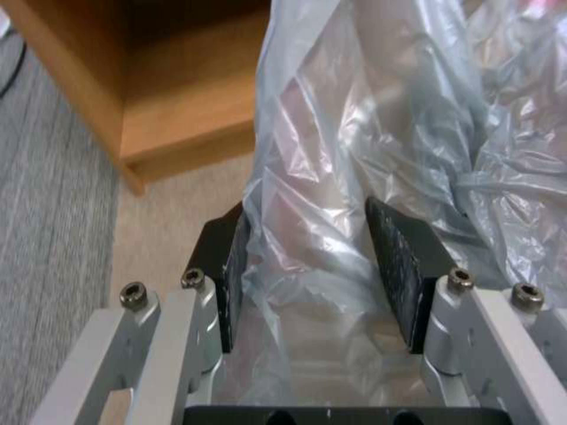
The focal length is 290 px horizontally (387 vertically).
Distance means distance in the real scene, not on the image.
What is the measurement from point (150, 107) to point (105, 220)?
15.1 cm

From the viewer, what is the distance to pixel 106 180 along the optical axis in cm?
48.1

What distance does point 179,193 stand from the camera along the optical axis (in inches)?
17.82

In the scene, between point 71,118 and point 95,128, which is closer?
point 95,128

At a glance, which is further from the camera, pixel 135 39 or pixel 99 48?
pixel 135 39

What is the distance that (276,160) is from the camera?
126 mm

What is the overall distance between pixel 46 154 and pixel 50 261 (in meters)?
0.177

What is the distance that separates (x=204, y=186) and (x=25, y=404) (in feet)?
0.988

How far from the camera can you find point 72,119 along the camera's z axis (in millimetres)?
546

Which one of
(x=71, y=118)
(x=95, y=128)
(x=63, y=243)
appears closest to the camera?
(x=95, y=128)

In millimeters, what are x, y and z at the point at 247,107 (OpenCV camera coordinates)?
(-52, -113, 417)

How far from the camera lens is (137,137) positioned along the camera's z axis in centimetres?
41.4

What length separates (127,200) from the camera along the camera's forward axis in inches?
18.05

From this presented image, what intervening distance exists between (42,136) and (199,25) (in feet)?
1.102

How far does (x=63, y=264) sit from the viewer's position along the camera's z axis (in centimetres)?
42.6

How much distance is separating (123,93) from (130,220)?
0.486 feet

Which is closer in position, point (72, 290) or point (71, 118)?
point (72, 290)

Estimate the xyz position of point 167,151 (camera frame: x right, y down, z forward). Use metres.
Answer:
(-0.166, -0.064, 0.413)

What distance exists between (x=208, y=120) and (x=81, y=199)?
0.245 meters

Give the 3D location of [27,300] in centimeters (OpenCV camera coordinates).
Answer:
(-36.4, 9.5, 40.6)

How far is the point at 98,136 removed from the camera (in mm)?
375

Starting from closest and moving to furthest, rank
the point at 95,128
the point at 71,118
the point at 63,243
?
the point at 95,128, the point at 63,243, the point at 71,118

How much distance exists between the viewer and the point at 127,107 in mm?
438
